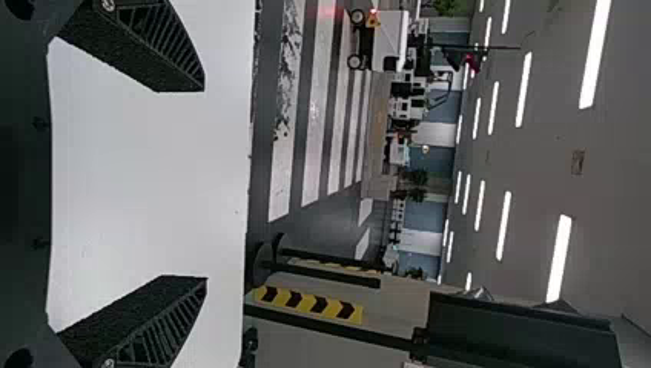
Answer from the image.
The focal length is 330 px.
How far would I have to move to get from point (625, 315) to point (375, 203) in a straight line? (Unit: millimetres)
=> Best guess: 6937 mm.
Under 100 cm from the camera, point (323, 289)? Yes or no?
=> No.
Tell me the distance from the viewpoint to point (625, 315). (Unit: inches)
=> Maybe 97.6 in.
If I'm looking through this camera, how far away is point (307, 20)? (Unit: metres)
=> About 2.812 m from the camera.
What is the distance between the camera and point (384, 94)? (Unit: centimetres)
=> Roughly 744.9 cm from the viewpoint.
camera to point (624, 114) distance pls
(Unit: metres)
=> 2.794 m from the camera.
